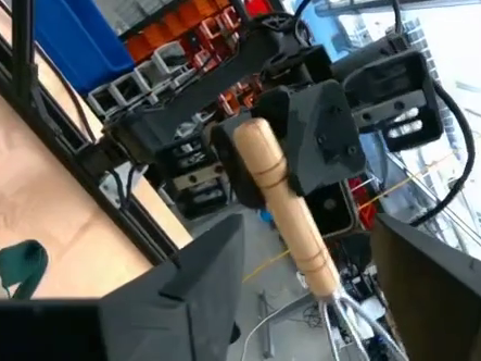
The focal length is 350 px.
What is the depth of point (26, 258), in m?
0.254
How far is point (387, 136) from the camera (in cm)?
22.9
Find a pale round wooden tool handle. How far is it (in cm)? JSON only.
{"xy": [256, 144], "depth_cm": 15.2}
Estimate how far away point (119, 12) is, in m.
2.513
